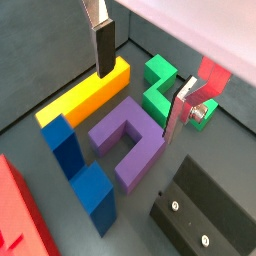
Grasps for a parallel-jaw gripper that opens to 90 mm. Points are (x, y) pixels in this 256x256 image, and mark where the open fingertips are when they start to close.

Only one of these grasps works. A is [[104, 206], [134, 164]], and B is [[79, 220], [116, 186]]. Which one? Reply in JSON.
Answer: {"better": "B", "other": "finger_hits_object"}

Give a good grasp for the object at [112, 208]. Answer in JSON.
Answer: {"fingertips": [[76, 220], [114, 179]]}

